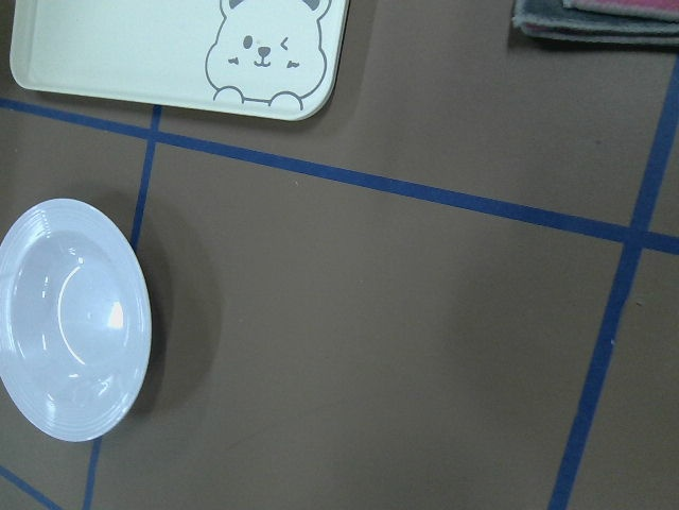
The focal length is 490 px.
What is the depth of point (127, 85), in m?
0.46
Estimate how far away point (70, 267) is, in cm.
47.9
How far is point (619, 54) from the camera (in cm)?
29.3
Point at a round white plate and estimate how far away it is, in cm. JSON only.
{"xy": [71, 318], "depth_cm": 48.2}
